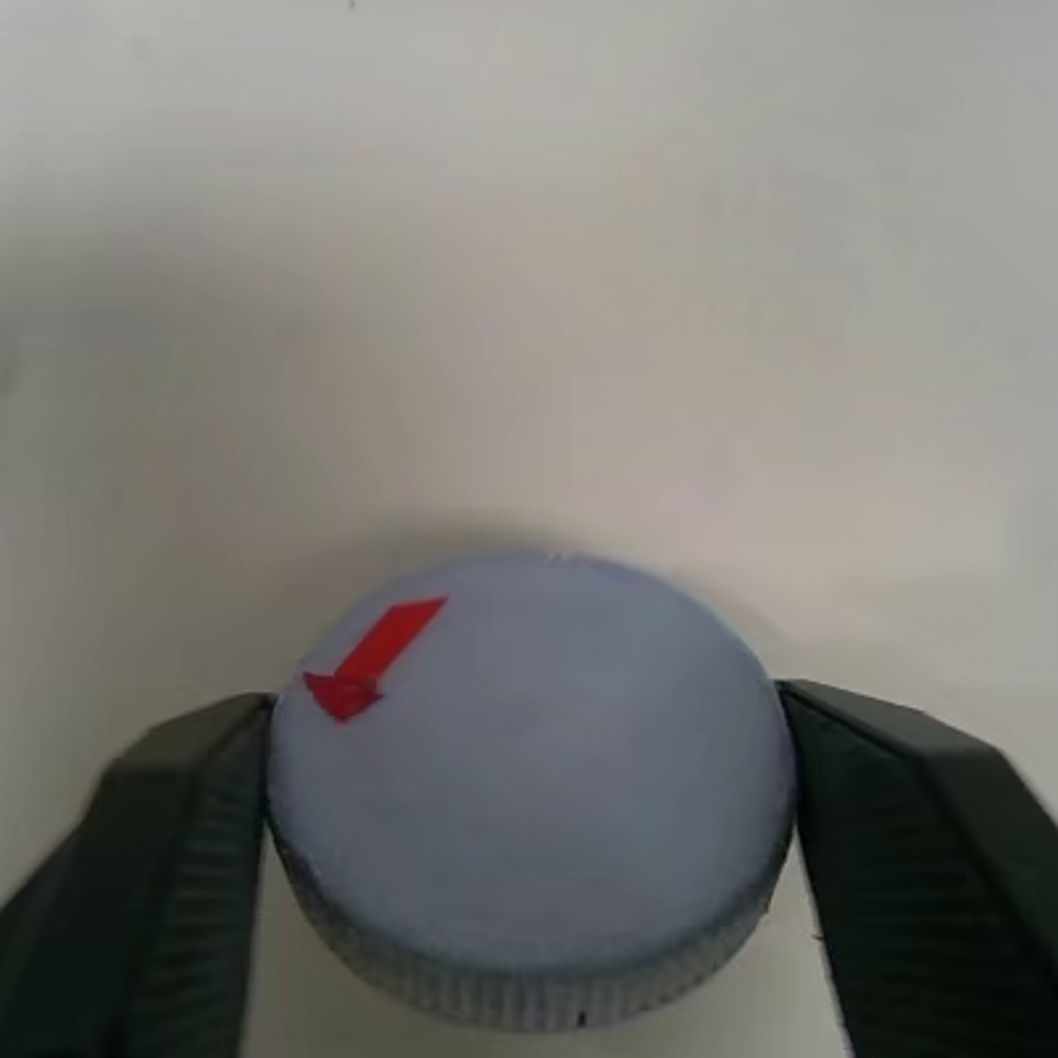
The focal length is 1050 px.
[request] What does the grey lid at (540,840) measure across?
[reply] I'd estimate 0.045 m.
